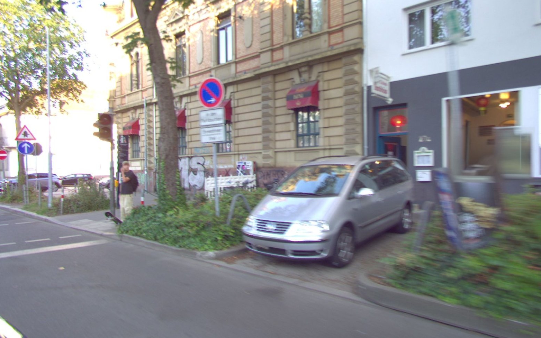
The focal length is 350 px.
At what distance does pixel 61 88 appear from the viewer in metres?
22.4

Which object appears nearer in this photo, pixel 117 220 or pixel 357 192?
pixel 357 192

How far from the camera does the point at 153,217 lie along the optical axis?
7.98 m

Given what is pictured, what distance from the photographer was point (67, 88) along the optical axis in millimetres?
22959

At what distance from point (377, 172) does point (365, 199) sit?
36.4 inches

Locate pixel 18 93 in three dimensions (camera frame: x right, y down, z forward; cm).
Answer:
(-1407, -411, 2014)

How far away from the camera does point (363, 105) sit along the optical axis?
11.0m

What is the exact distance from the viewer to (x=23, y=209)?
15303 mm

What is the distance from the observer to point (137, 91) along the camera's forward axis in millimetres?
20926

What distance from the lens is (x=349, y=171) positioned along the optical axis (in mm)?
6128

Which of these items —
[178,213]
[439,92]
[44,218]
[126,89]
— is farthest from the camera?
[126,89]

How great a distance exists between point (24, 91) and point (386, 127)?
70.0ft

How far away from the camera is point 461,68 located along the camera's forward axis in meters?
3.84

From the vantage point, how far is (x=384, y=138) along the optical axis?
11168 mm

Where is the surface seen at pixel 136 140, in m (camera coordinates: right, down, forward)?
(-8.14, -1.66, 21.57)

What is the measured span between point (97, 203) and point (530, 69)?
48.1ft

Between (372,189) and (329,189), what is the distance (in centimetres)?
71

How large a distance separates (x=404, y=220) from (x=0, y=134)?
53104mm

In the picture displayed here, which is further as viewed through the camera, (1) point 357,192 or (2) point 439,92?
(2) point 439,92

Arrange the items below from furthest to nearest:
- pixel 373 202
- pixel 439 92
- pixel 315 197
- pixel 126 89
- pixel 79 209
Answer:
pixel 126 89 > pixel 79 209 > pixel 439 92 > pixel 373 202 > pixel 315 197

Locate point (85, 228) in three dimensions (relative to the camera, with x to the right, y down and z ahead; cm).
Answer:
(-525, 163, 1016)

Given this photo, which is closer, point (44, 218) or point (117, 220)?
point (117, 220)

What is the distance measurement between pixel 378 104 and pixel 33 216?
1271 centimetres
